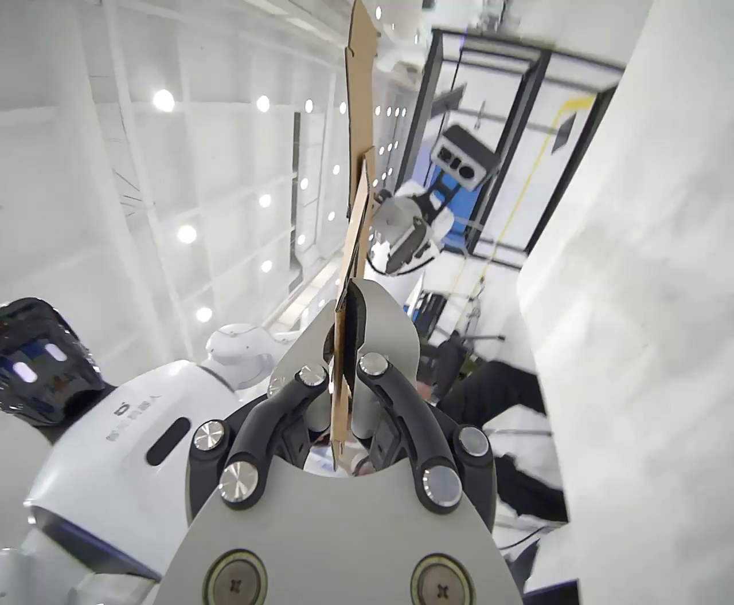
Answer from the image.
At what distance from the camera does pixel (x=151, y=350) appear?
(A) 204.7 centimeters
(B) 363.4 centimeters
(B) 363.4 centimeters
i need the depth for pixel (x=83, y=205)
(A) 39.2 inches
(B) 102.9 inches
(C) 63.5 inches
(B) 102.9 inches
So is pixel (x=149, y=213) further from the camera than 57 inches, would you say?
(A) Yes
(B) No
(A) Yes
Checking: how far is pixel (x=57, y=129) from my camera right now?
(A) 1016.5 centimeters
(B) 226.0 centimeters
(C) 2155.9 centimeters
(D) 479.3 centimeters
(B) 226.0 centimeters
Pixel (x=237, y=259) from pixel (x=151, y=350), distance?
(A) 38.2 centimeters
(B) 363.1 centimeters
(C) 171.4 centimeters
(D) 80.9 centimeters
(C) 171.4 centimeters
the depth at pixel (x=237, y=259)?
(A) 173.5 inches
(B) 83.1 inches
(A) 173.5 inches
